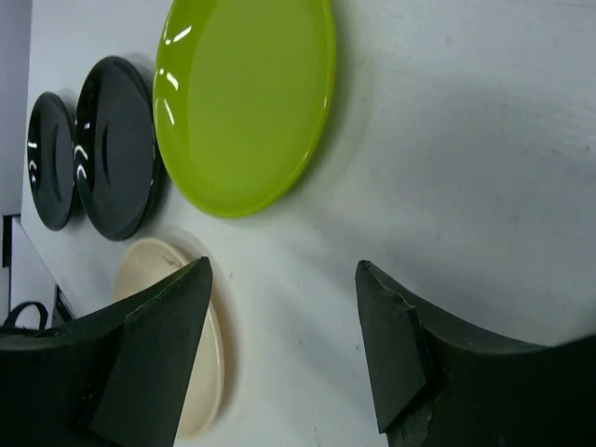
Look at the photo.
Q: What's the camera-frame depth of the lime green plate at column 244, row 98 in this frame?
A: 213 millimeters.
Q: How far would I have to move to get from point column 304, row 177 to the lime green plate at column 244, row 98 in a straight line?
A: 63 millimeters.
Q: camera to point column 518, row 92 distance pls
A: 129 millimeters.
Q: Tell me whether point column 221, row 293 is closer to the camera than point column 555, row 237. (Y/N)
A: N.
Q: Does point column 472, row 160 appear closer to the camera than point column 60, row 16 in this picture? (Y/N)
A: Y.
